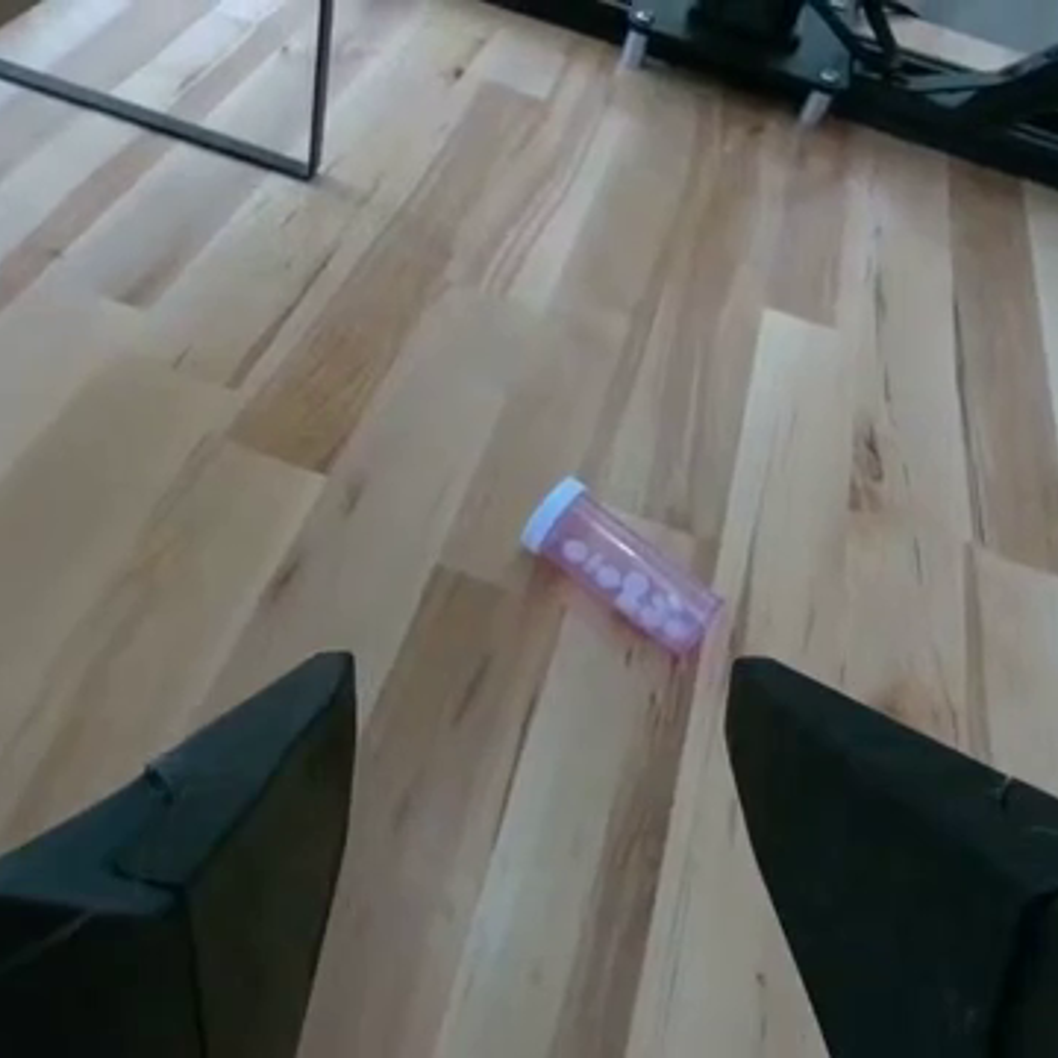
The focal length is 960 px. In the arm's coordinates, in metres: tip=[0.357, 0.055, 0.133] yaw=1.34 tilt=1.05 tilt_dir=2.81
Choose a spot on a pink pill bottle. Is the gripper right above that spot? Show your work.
Pink pill bottle: at (580, 539)
Spot straight below the gripper: (412, 1019)
Offset right in the image ≈ 0.044 m
Offset up in the image ≈ 0.137 m
Image right, in the arm's axes = (cos(yaw), sin(yaw)) = (cos(1.34), sin(1.34)) = (0.229, 0.973)
Image up, in the arm's axes = (-sin(yaw), cos(yaw)) = (-0.973, 0.229)
Move = offset right × image right + offset up × image up = 0.044 × (0.229, 0.973) + 0.137 × (-0.973, 0.229) = (-0.123, 0.074) m
Target = tip + move = (0.357, 0.055) + (-0.123, 0.074) = (0.234, 0.129) m
Distance to move = √((-0.123)² + 0.074²) = 0.144 m
Lined up (within 0.02 m)? 0.144 ≥ 0.02, so no
